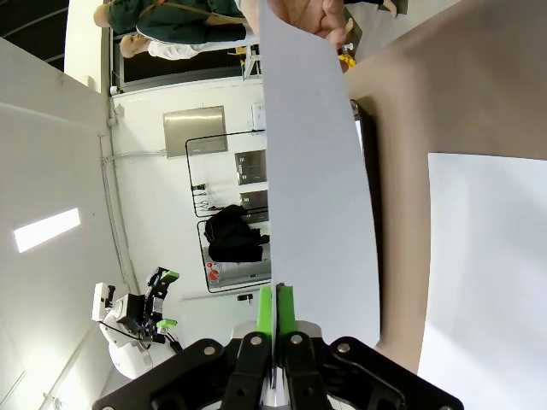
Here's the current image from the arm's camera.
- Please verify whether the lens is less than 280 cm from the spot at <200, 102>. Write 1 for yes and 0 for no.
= 0
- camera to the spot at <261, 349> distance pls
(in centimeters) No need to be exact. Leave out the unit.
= 10
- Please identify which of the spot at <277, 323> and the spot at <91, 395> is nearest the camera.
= spot at <277, 323>
